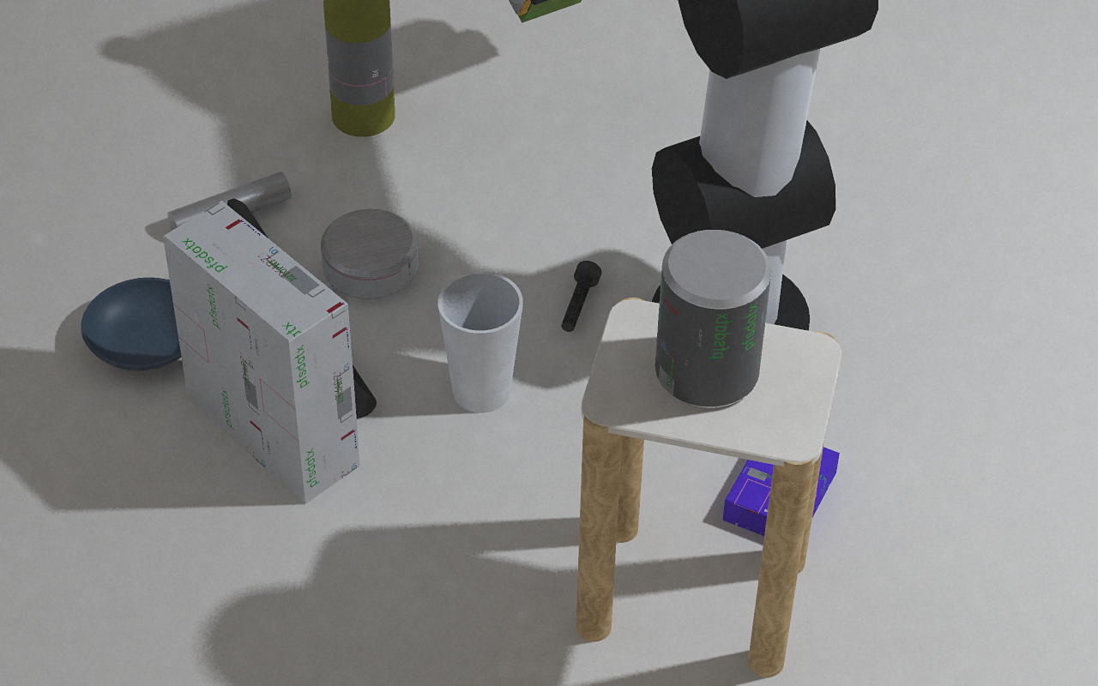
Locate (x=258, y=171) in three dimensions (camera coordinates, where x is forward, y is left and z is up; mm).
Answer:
(2179, 269, 158)

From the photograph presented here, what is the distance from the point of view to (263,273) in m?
1.819

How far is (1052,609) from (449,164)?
70.1 cm

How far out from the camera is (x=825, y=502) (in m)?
1.925

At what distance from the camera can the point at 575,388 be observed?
2.005m

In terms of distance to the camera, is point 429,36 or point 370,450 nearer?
point 370,450

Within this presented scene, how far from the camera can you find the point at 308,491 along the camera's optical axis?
190.9 cm

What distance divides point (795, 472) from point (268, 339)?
0.432 metres

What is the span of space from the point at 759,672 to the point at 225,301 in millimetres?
501

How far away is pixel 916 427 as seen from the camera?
6.499ft

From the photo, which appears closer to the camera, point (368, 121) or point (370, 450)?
point (370, 450)

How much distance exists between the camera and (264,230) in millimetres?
2128

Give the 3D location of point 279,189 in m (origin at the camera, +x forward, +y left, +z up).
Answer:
(2.133, 0.244, 0.139)

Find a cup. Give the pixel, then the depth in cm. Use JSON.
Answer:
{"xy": [480, 337], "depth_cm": 190.1}

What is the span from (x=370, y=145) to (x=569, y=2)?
0.750 feet

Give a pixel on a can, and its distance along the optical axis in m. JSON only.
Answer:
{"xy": [712, 317], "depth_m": 1.577}

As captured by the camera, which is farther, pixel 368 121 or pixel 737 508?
pixel 368 121

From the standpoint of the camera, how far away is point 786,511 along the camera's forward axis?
5.438ft

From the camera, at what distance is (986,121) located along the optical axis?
2238mm
